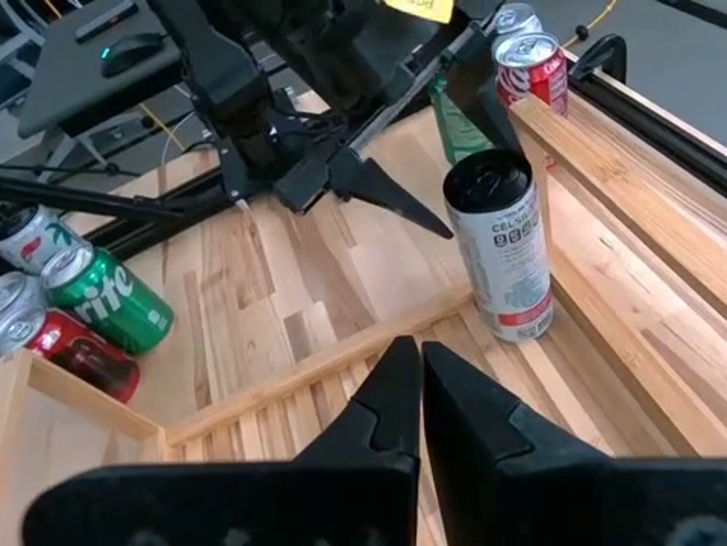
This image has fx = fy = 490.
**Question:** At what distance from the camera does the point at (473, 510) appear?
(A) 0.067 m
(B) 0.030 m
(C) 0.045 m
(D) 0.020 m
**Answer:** A

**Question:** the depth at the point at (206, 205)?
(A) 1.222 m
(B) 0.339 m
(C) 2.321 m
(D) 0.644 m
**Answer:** D

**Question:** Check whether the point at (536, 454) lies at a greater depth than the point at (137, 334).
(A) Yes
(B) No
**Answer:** B

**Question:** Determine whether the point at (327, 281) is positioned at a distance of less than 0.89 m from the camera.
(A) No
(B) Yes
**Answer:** B

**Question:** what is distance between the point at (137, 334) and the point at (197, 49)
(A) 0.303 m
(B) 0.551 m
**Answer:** A

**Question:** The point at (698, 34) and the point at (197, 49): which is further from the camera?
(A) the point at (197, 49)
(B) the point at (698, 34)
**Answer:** B

